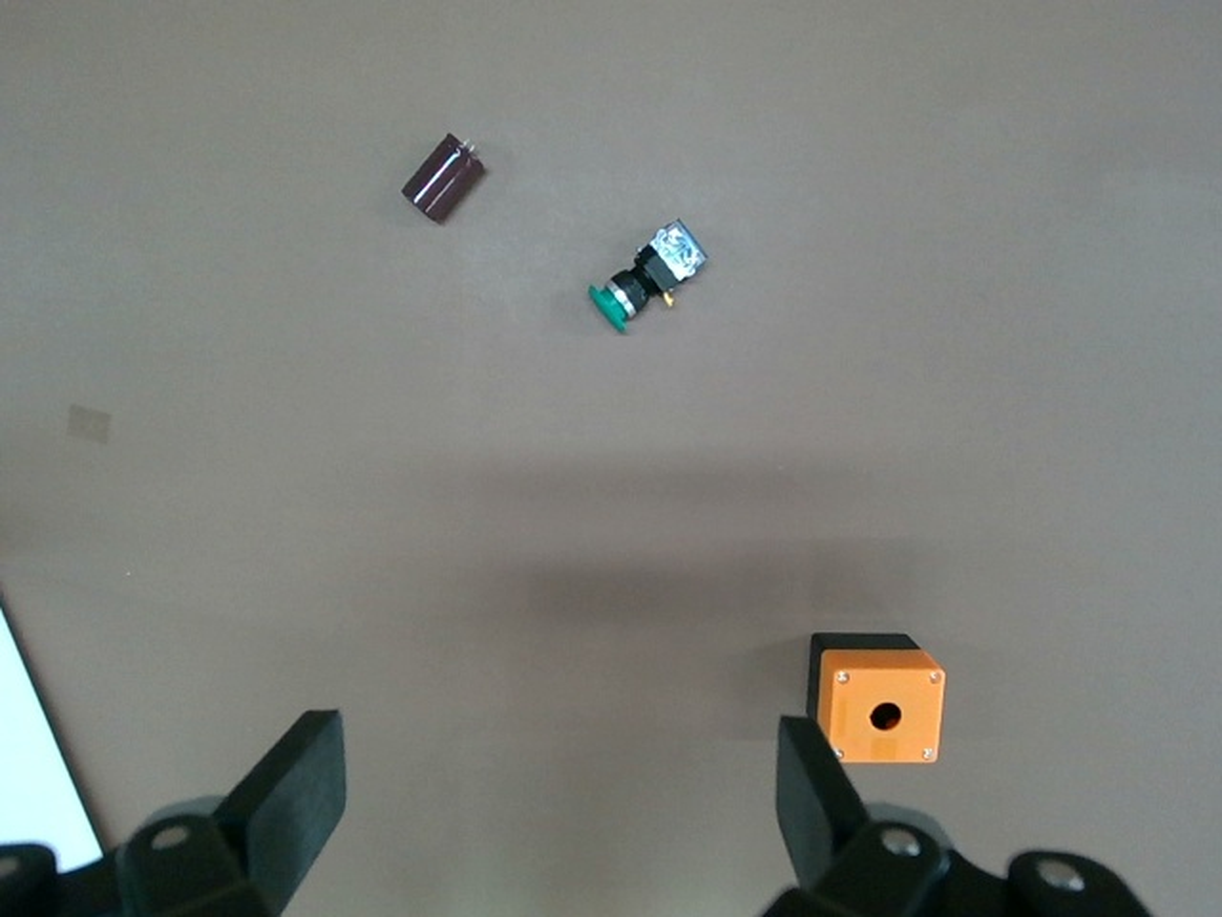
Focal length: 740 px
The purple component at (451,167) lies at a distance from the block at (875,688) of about 17.9 in.
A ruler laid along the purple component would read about 2.1 in.
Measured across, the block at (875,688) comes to 3.6 in.
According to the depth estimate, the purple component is 19.1 in from the camera.
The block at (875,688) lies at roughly 20.1 in from the camera.
